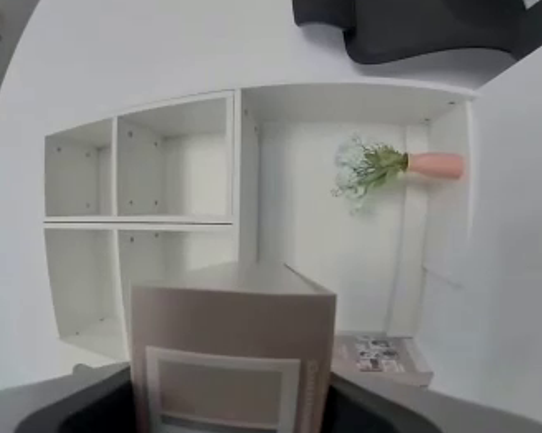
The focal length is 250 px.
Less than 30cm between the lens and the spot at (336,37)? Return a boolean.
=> False
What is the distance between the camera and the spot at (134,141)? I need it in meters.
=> Approx. 0.630m
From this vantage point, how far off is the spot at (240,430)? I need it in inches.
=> Approx. 2.2in
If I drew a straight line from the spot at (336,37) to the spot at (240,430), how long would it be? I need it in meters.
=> Approx. 0.911m
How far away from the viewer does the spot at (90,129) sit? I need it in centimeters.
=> Approx. 61.1cm
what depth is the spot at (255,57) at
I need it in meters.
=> Approx. 0.730m
